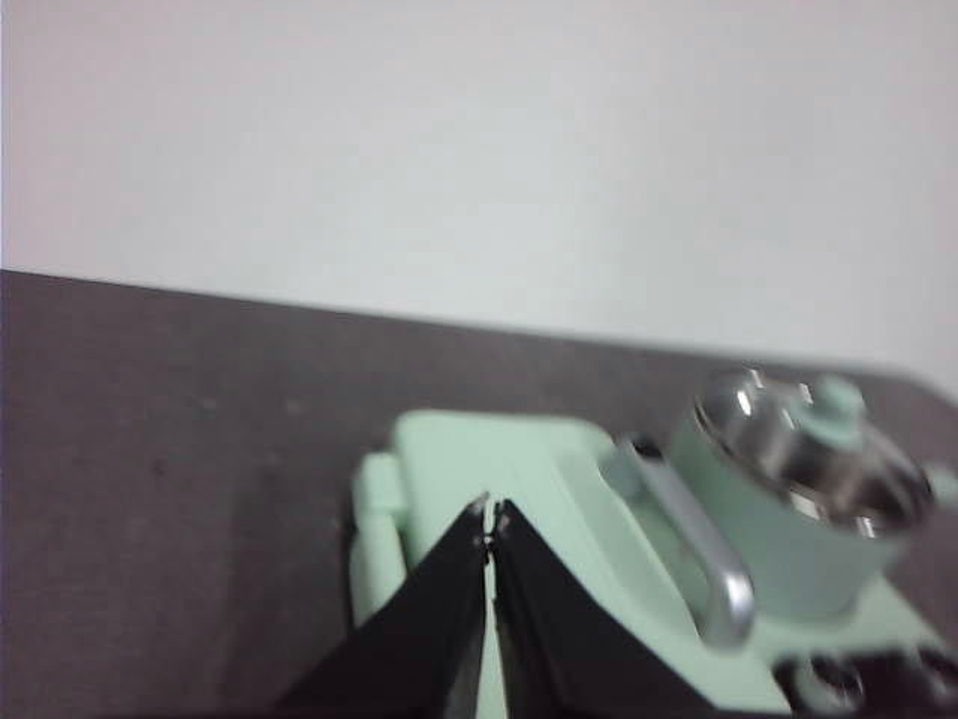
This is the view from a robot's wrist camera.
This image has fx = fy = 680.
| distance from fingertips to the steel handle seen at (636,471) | 31cm |
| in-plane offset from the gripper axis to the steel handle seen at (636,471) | right 9cm and down 14cm |
